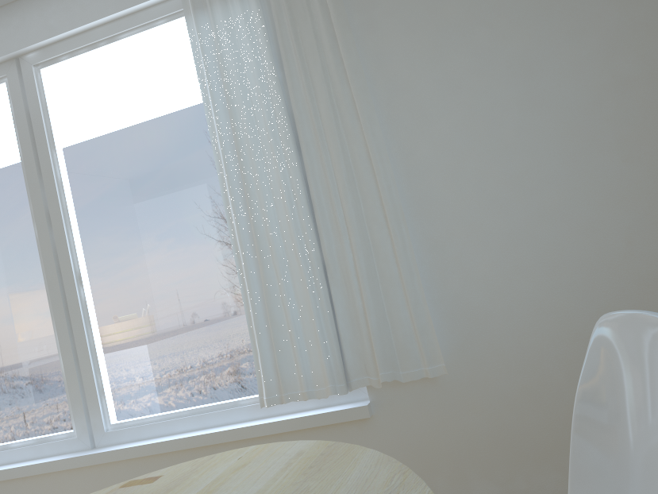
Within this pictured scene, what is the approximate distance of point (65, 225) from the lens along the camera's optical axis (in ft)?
10.9

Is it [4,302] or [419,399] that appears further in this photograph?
[4,302]

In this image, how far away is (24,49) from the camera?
10.8 ft

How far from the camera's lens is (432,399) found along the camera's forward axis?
2.80 m

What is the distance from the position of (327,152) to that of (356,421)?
43.0 inches

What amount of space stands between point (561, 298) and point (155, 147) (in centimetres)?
188

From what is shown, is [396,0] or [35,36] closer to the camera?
[396,0]

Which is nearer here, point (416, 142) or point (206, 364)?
point (416, 142)

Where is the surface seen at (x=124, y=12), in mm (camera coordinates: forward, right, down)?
(3155, -942, -1078)

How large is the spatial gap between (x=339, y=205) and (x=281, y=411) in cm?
93

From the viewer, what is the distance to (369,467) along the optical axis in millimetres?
1298

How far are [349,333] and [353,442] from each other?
460mm

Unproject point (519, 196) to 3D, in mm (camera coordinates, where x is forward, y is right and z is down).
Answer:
(2688, 725, -193)

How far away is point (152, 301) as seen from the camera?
3233mm

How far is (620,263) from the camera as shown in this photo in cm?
260

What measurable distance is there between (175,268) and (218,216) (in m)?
0.32

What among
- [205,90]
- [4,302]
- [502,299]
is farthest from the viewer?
[4,302]

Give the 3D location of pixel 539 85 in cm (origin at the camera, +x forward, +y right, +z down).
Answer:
(266, 80, -61)

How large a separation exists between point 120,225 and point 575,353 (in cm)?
205

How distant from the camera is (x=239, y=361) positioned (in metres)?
3.12

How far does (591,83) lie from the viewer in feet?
8.55

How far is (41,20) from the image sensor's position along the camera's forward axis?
3253mm

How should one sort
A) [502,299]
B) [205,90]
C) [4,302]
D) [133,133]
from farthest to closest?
1. [4,302]
2. [133,133]
3. [205,90]
4. [502,299]
